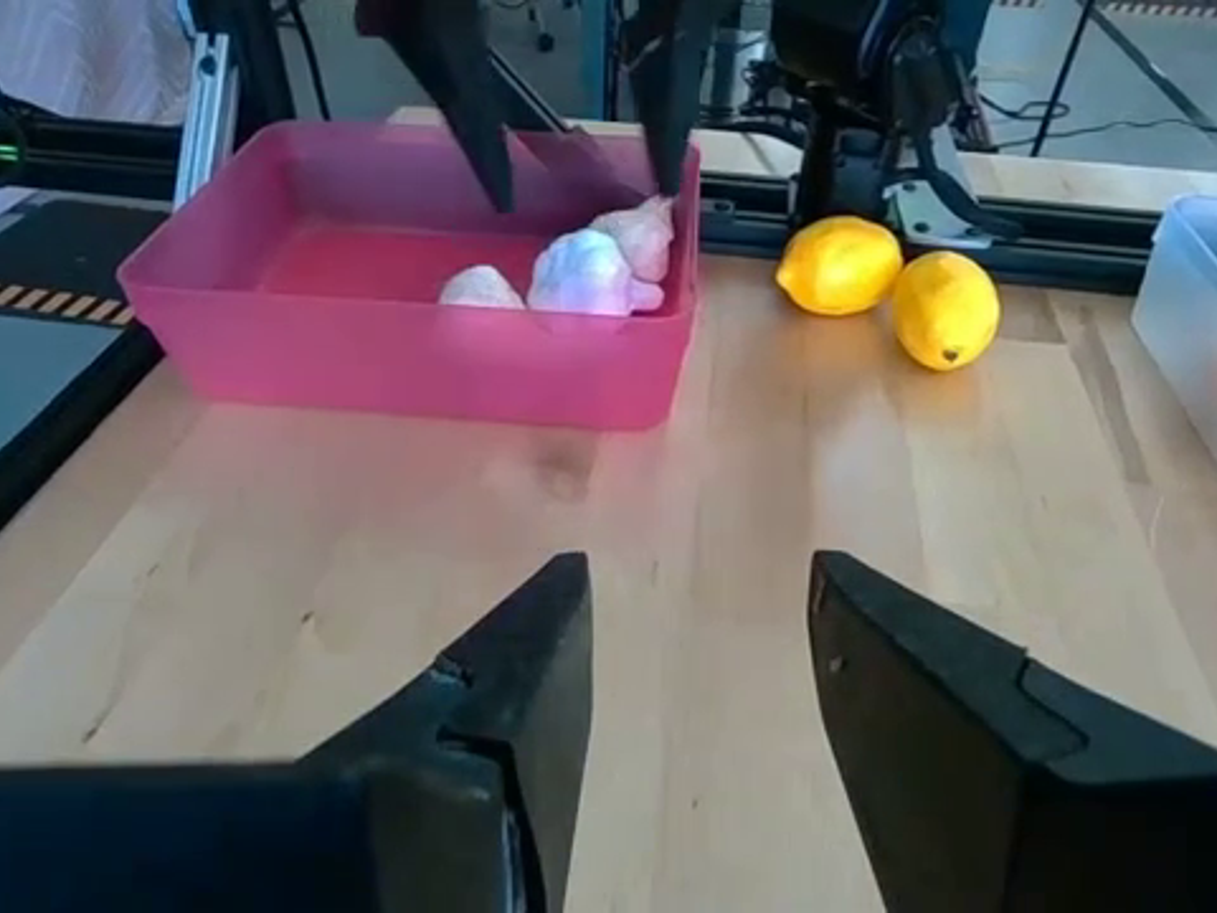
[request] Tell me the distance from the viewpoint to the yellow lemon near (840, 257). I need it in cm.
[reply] 43.5 centimetres
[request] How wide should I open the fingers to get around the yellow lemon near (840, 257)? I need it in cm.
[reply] 5.9 centimetres
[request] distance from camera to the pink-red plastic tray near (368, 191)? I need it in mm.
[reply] 508 millimetres
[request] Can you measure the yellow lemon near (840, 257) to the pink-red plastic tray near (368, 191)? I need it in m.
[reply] 0.287 metres
